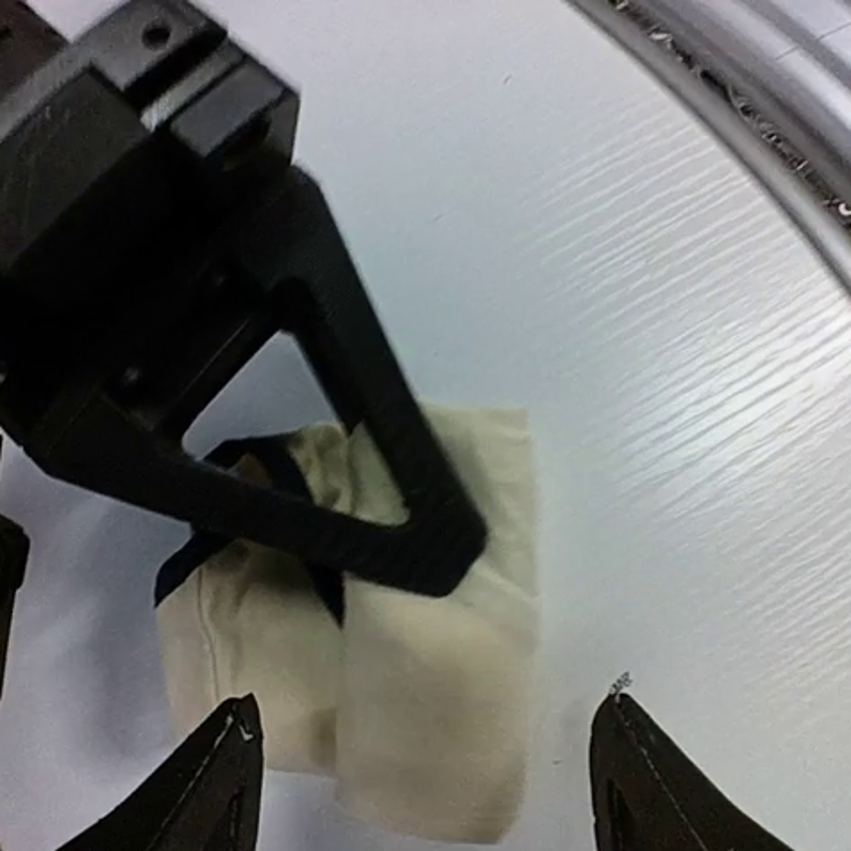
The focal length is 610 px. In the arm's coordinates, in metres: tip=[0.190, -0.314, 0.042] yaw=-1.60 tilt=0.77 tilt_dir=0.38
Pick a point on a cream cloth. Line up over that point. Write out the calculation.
Cream cloth: at (403, 701)
Where the gripper would land: (469, 705)
Error right in the picture: about -0.014 m
Error up in the picture: about 0.001 m
Picture right, in the arm's axes = (cos(yaw), sin(yaw)) = (cos(-1.60), sin(-1.60)) = (-0.029, -1.000)
Picture up, in the arm's axes = (-sin(yaw), cos(yaw)) = (1.000, -0.029)
Move = error right * picture right + error up * picture up = -0.014 * (-0.029, -1.000) + 0.001 * (1.000, -0.029) = (0.001, 0.014) m
New position = tip + move = (0.190, -0.314) + (0.001, 0.014) = (0.191, -0.300) m
Distance to move = sqrt(0.001^2 + 0.014^2) = 0.014 m
Lined up before moving (within 0.02 m)? 0.014 < 0.02, so yes
